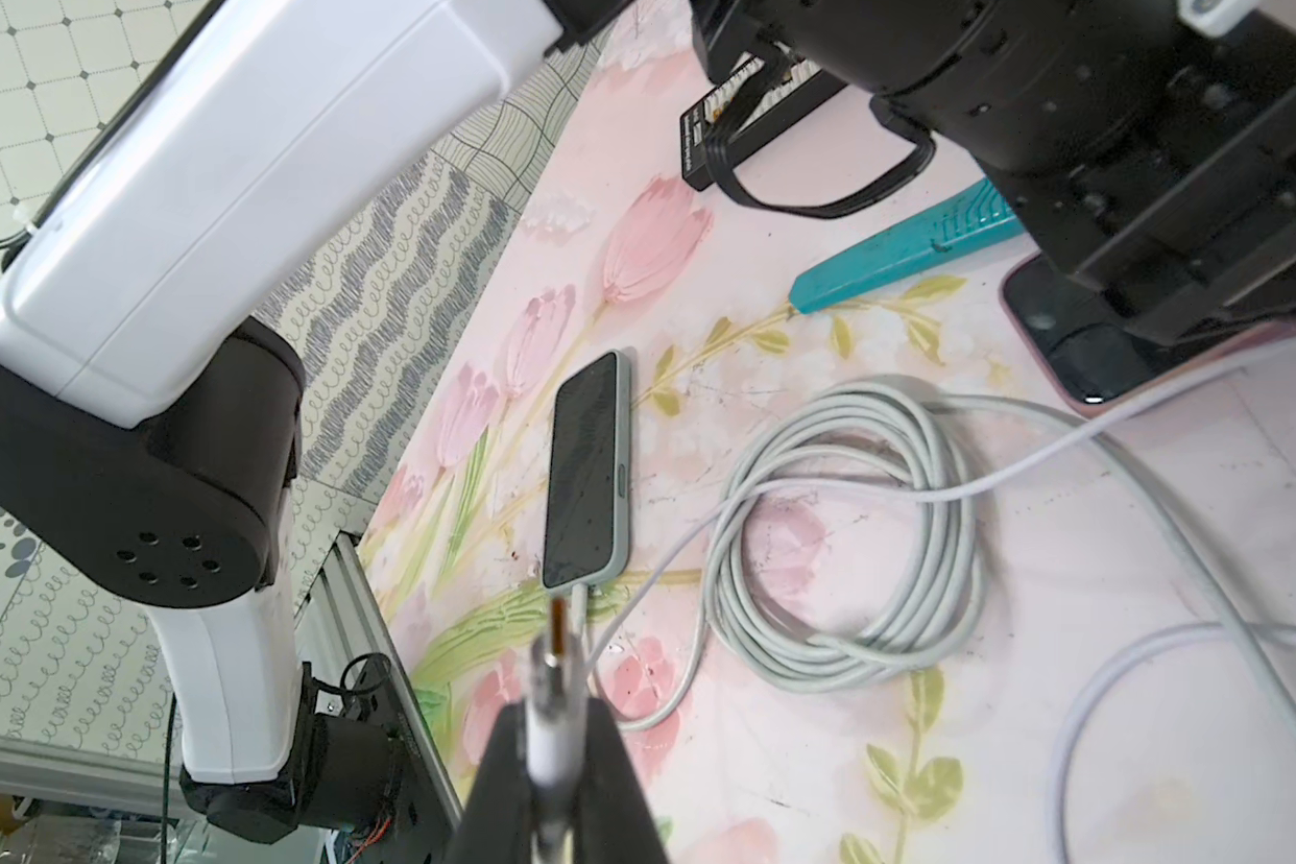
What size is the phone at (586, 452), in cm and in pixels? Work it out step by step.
Real span ≈ 14.5 cm
Edge pixels: (585, 583), (588, 366)
Span in pixels = √((588 - 585)² + (583 - 366)²) = 217 px
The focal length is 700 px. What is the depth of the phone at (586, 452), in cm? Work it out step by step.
Depth = focal length · real span / span in pixels = 700 · 14.5 / 217 = 46.8 cm
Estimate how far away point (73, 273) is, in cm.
19.3
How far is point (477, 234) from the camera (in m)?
0.799
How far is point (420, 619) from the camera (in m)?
0.579
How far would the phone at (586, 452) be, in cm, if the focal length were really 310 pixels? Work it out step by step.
Depth = focal length · real span / span in pixels = 310 · 14.5 / 217 = 20.7 cm
